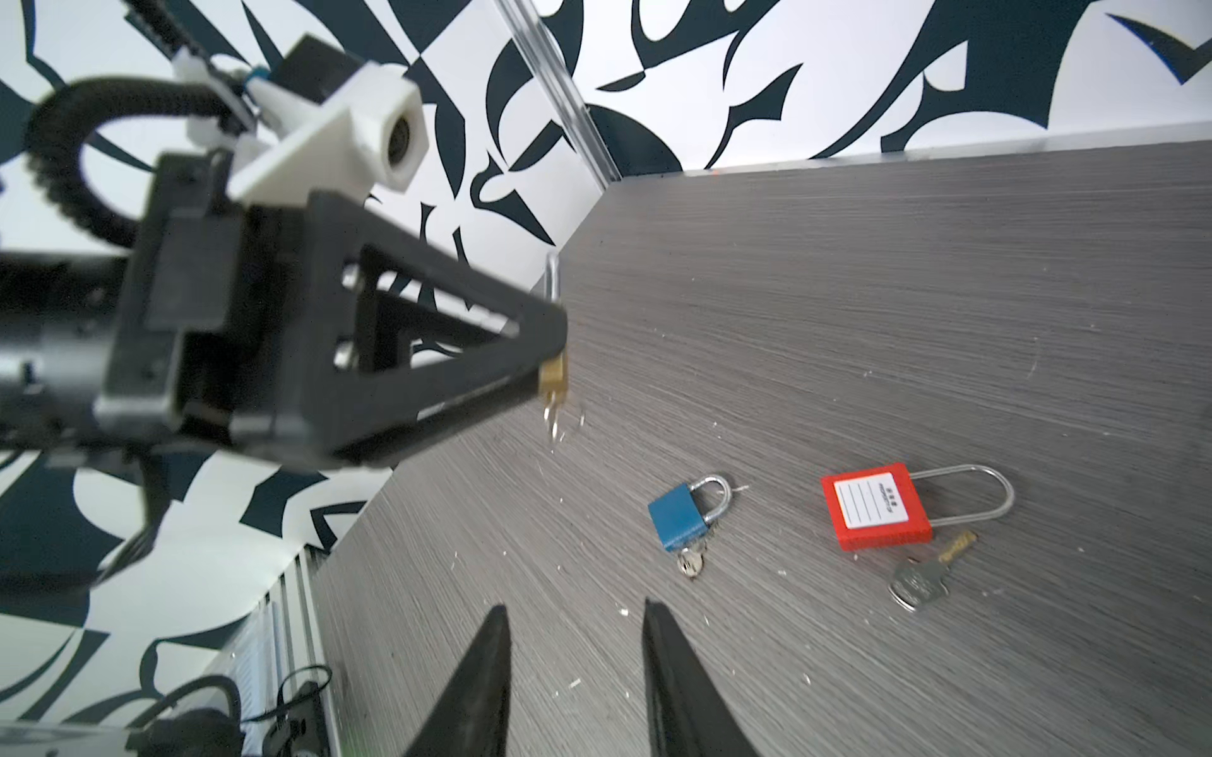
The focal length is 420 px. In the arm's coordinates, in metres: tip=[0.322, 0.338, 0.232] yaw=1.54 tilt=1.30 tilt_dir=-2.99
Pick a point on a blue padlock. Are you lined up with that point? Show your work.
Blue padlock: at (679, 522)
Spot straight below the gripper: (801, 738)
Error right in the picture ≈ -0.040 m
Error up in the picture ≈ 0.119 m
Picture right, in the arm's axes = (cos(yaw), sin(yaw)) = (cos(1.54), sin(1.54)) = (0.031, 1.000)
Picture up, in the arm's axes = (-sin(yaw), cos(yaw)) = (-1.000, 0.031)
Move = error right · picture right + error up · picture up = -0.040 · (0.031, 1.000) + 0.119 · (-1.000, 0.031) = (-0.120, -0.036) m
New position = tip + move = (0.322, 0.338) + (-0.120, -0.036) = (0.202, 0.302) m
Distance to move = √((-0.120)² + (-0.036)²) = 0.125 m
Lined up (within 0.02 m)? 0.125 ≥ 0.02, so no
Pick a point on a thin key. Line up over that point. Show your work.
Thin key: at (915, 587)
Spot straight below the gripper: (801, 738)
Error right in the picture ≈ 0.080 m
Error up in the picture ≈ 0.055 m
Picture right, in the arm's axes = (cos(yaw), sin(yaw)) = (cos(1.54), sin(1.54)) = (0.031, 1.000)
Picture up, in the arm's axes = (-sin(yaw), cos(yaw)) = (-1.000, 0.031)
Move = error right · picture right + error up · picture up = 0.080 · (0.031, 1.000) + 0.055 · (-1.000, 0.031) = (-0.053, 0.082) m
New position = tip + move = (0.322, 0.338) + (-0.053, 0.082) = (0.269, 0.420) m
Distance to move = √((-0.053)² + 0.082²) = 0.098 m
Lined up before the move (within 0.02 m)? 0.098 ≥ 0.02, so no
